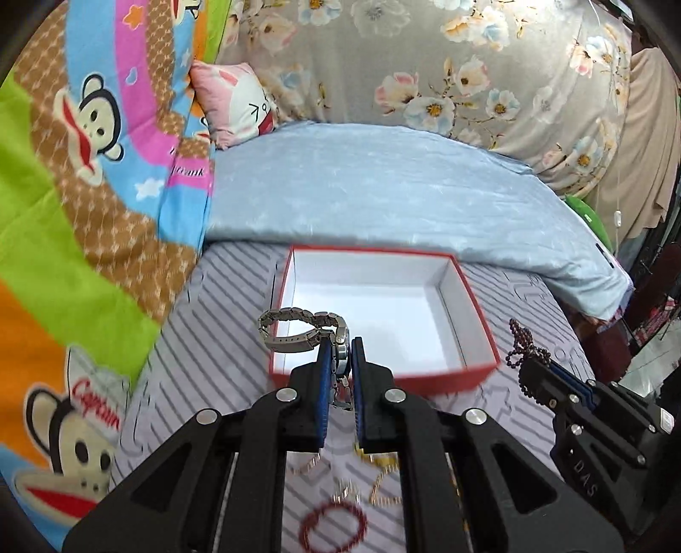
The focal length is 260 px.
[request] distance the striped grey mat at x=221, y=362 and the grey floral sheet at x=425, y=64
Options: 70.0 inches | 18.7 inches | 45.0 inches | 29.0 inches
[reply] 45.0 inches
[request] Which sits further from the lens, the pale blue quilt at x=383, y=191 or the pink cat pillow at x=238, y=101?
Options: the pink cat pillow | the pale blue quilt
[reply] the pink cat pillow
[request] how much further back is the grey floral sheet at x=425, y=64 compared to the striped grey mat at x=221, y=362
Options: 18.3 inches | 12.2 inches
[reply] 18.3 inches
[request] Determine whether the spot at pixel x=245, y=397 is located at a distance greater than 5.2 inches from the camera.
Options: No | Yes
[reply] Yes
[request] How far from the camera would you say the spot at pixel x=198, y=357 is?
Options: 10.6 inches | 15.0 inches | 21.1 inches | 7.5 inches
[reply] 10.6 inches
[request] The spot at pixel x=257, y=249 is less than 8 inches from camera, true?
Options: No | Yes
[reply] No
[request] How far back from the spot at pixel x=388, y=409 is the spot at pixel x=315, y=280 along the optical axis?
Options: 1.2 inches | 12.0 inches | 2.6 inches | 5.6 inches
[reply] 12.0 inches
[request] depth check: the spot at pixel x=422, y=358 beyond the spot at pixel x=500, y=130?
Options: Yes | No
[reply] No
